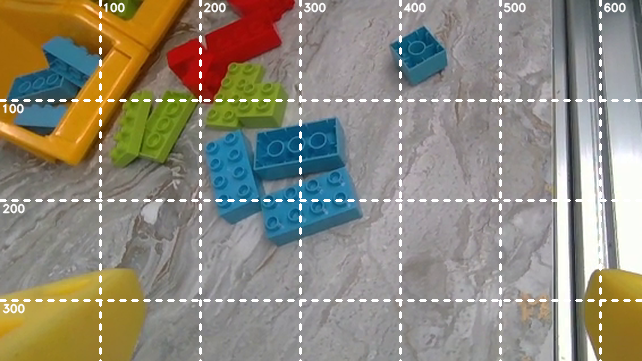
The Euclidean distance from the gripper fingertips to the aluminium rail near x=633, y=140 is 26.5 centimetres.
